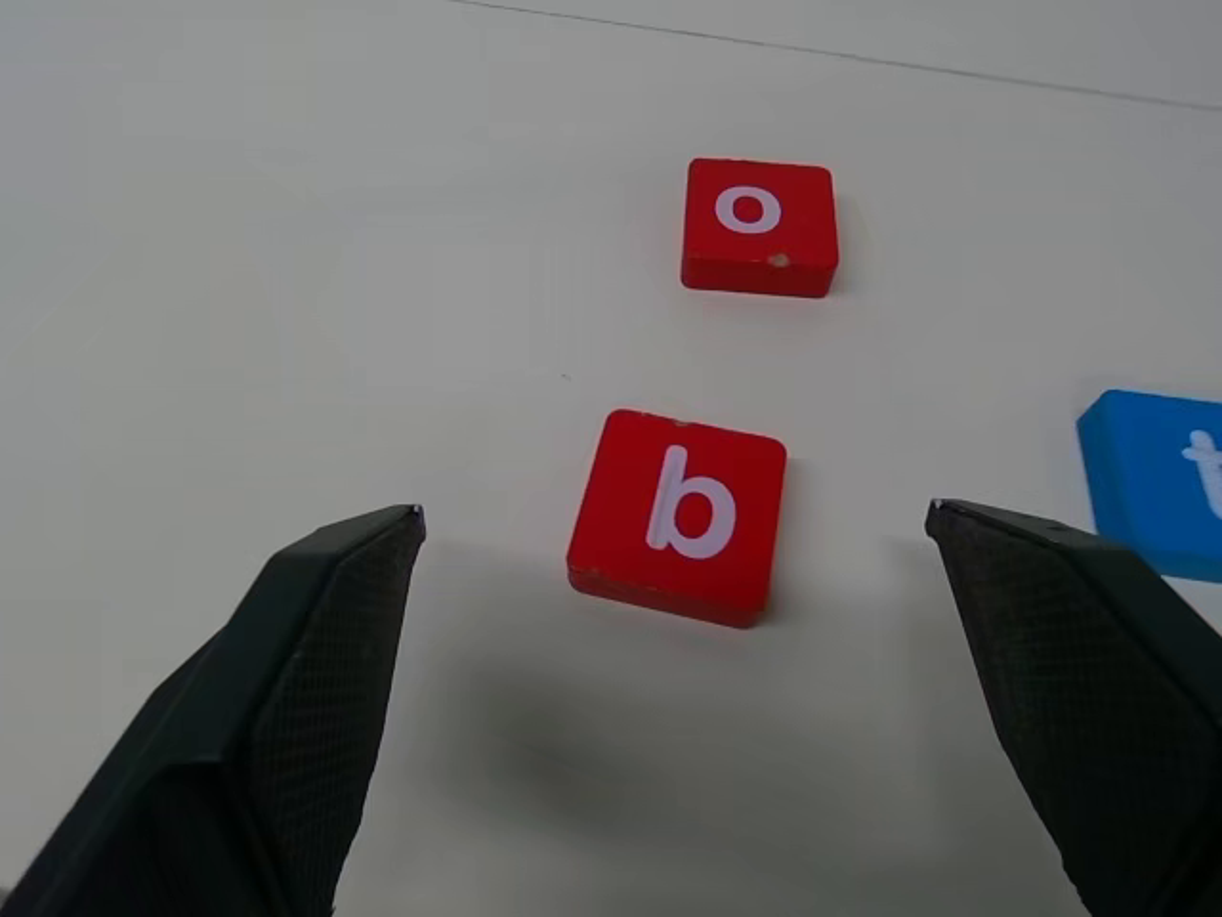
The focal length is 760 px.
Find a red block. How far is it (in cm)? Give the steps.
Position in the image: (680, 507)
Endpoints: (585, 499), (774, 536)
Span in pixels = √((774 − 585)² + (536 − 499)²) = 193 px
Actual span ≈ 2.9 cm
Depth = focal length × actual span / span in pixels = 760 × 2.9 / 193 = 11.4 cm
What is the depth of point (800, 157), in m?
0.181
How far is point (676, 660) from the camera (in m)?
0.117
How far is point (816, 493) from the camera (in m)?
0.132
